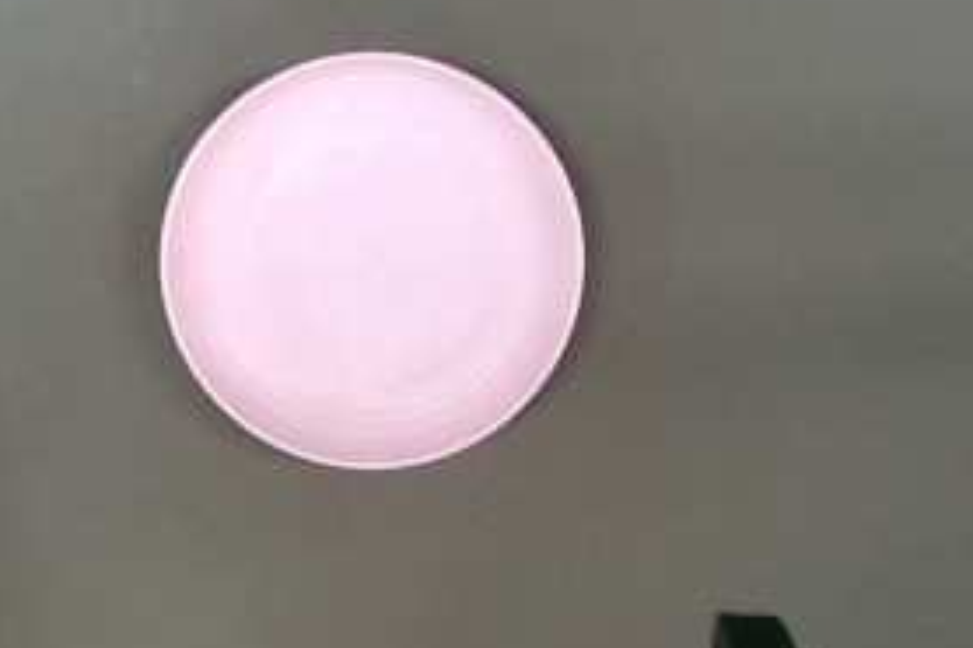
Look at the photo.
I'm curious how wide the pink plate at column 372, row 257 is. Measure in mm. Digits only.

198

What depth would a depth sensor at the camera report for the pink plate at column 372, row 257? Measure in mm. Digits only.

661

